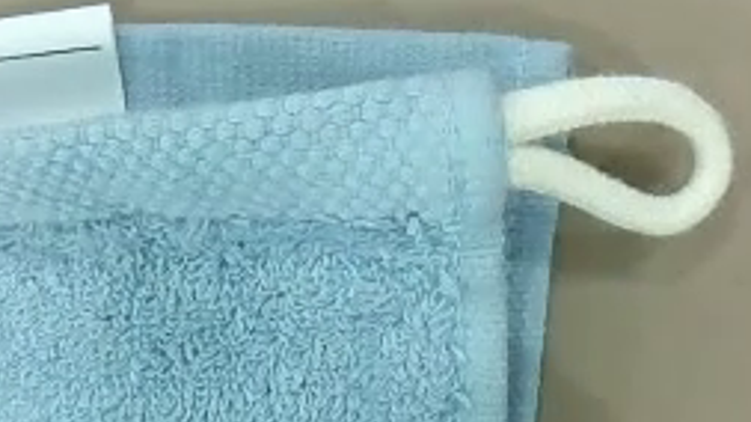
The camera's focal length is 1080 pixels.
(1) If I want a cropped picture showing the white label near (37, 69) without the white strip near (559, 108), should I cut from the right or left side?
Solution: right
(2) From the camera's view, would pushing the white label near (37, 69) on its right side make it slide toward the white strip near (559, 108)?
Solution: no
